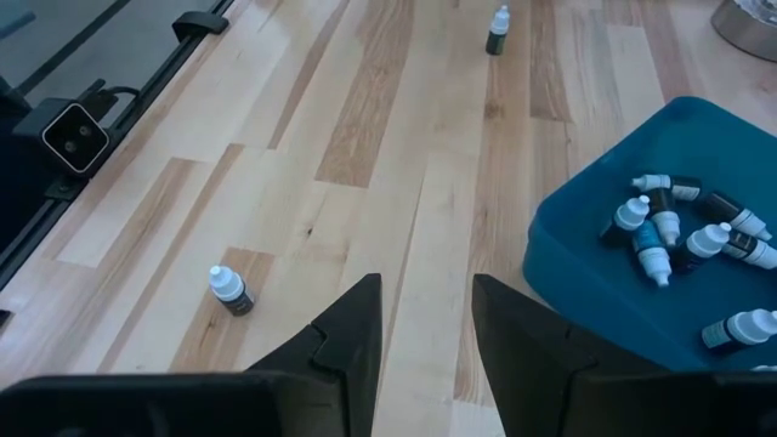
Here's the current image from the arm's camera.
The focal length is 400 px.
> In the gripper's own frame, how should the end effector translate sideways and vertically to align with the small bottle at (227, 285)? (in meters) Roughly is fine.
left 0.11 m / down 0.06 m
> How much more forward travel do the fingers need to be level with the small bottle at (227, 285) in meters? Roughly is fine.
about 0.11 m
